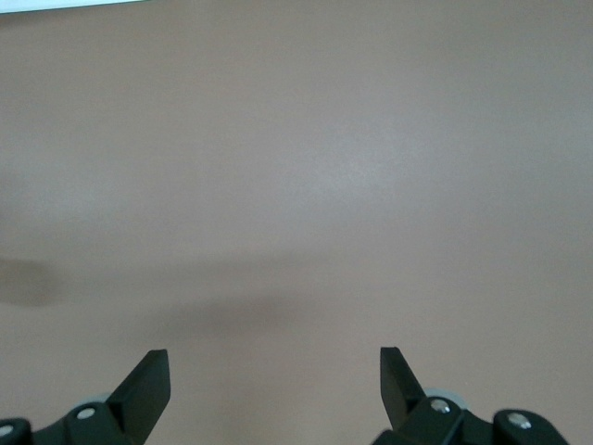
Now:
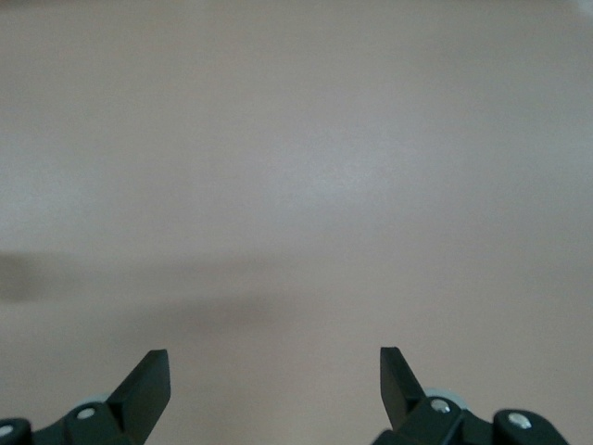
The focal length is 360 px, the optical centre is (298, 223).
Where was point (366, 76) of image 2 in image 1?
[369, 69]
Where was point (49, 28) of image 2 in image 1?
[59, 40]
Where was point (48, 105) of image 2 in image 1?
[61, 114]
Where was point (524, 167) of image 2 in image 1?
[538, 154]
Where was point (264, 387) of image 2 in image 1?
[278, 383]
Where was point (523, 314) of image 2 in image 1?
[542, 306]
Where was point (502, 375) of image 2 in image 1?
[521, 368]
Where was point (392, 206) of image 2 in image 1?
[400, 199]
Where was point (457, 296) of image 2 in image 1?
[471, 289]
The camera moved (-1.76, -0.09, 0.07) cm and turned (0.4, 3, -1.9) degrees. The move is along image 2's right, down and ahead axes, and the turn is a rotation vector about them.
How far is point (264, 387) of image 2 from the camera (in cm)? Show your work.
In image 1: (278, 383)
Lens distortion: small
Corrected for the turn = (278, 383) rotated by (-0.4, -3, 1.9) degrees = (254, 386)
Shift in x = 254 - 264 = -10 px
Pixels from centre = 254 - 298 = -44 px
Depth = (focal length * move right - pixels from centre * move ahead) / shift = (360 * (-1.76) - (-44) * 0.07) / (-10) = (-633.6 - (-3.08)) / (-10) = -630.52 / (-10) = 63.1 cm
